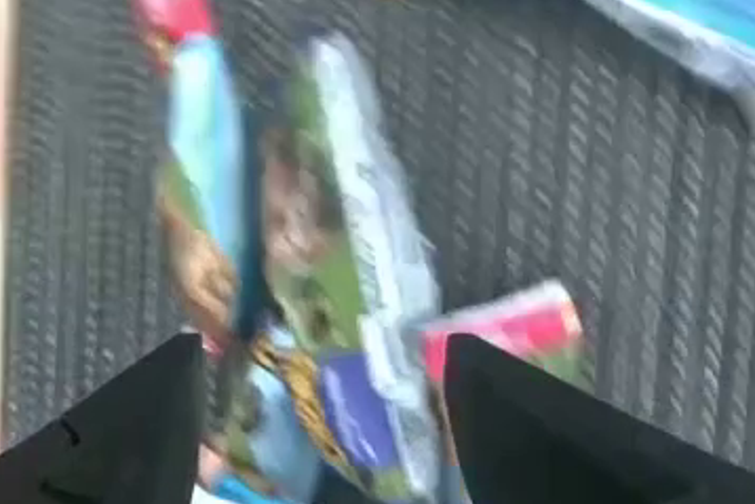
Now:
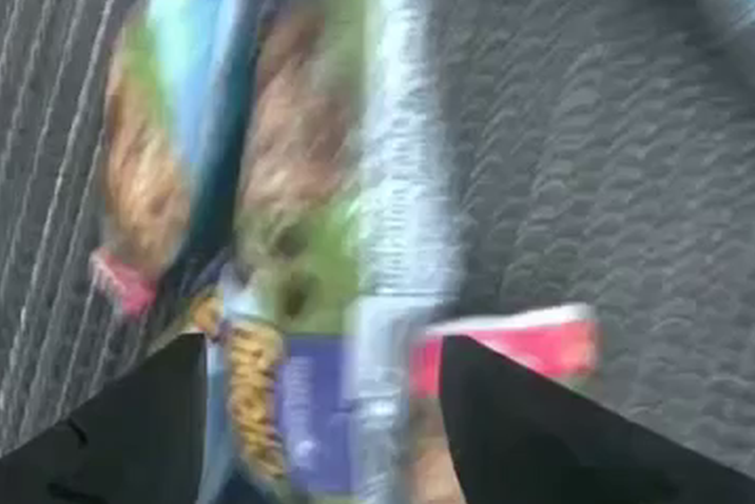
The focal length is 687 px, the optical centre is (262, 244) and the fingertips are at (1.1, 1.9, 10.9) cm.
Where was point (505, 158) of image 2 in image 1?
[470, 181]
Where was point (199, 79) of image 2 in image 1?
[218, 187]
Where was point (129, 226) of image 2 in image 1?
[195, 301]
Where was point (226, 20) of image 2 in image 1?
[228, 140]
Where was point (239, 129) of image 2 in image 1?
[256, 214]
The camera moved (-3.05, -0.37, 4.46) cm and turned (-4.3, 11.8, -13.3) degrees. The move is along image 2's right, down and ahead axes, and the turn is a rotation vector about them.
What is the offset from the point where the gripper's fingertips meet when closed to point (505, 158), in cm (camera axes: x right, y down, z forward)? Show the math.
Match in image 1: (470, 181)
Lens distortion: small
Without the rotation = (470, 181) rotated by (4.3, -11.8, 13.3) degrees = (339, 165)
Parallax in x = 339 − 505 = -166 px
Pixels from centre = 339 − 262 = 77 px
Depth = (focal length × move right − pixels from centre × move ahead) ÷ parallax = (687 × (-3.05) − 77 × 4.46) ÷ (-166) = (-2095.35 − 343.42) ÷ (-166) = -2438.77 ÷ (-166) = 14.7 cm
Right of the camera = (x − centre x) × depth ÷ focal length = (505 − 262) × 14.7 ÷ 687 = 5.2 cm
Down from the camera = (y − centre y) × depth ÷ focal length = (158 − 244) × 14.7 ÷ 687 = -1.8 cm
Offset = (right, down, depth) − fingertips = (5.2, -1.8, 14.7) − (1.1, 1.9, 10.9) = (4.1, -3.7, 3.8) cm
Between the fingers? no
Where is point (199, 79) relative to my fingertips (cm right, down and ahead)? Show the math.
Match in image 1: (218, 187)
Lens distortion: small
Without the rotation = (218, 187) rotated by (4.3, -11.8, 13.3) degrees = (93, 106)
Parallax in x = 93 − 199 = -106 px
Pixels from centre = 93 − 262 = -169 px
Depth = (focal length × move right − pixels from centre × move ahead) ÷ parallax = (687 × (-3.05) − (-169) × 4.46) ÷ (-106) = (-2095.35 − (-753.74)) ÷ (-106) = -1341.61 ÷ (-106) = 12.7 cm
Right of the camera = (x − centre x) × depth ÷ focal length = (199 − 262) × 12.7 ÷ 687 = -1.2 cm
Down from the camera = (y − centre y) × depth ÷ focal length = (79 − 244) × 12.7 ÷ 687 = -3.1 cm
Offset = (right, down, depth) − fingertips = (-1.2, -3.1, 12.7) − (1.1, 1.9, 10.9) = (-2.3, -5.0, 1.8) cm
Between the fingers? no
